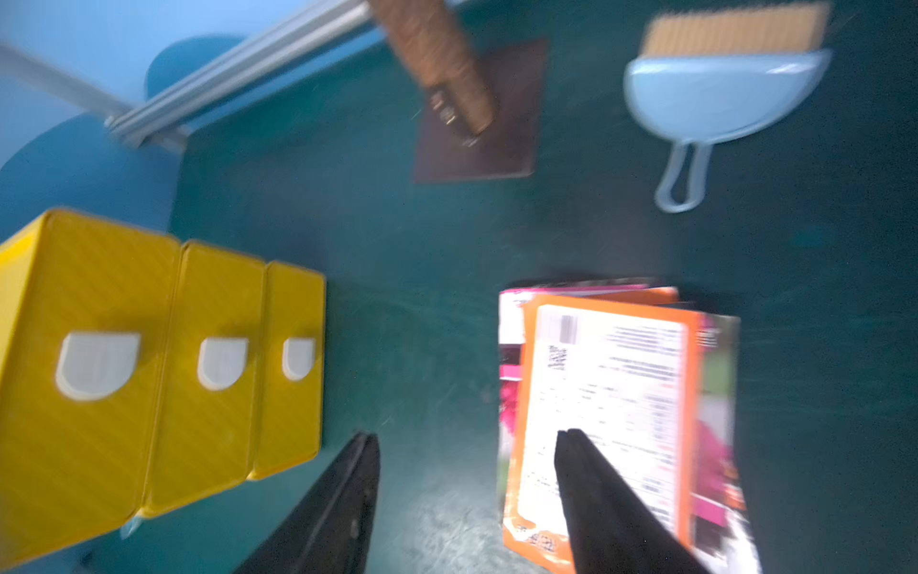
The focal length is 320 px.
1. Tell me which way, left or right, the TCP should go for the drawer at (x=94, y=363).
The drawer at (x=94, y=363)? left.
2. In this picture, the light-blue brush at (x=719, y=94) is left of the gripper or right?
Pretty sure it's right.
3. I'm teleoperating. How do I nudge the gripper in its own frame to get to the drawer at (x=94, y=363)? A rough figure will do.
It's 22 centimeters left, 4 centimeters down and 9 centimeters forward in the gripper's frame.
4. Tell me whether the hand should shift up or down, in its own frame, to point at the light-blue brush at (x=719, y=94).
Shift up.
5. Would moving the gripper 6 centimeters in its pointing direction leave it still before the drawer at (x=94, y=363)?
yes
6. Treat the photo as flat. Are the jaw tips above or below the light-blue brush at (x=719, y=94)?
In the photo, the jaw tips are below the light-blue brush at (x=719, y=94).
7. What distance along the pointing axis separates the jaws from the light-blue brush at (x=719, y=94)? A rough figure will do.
The light-blue brush at (x=719, y=94) is 22 centimeters ahead.
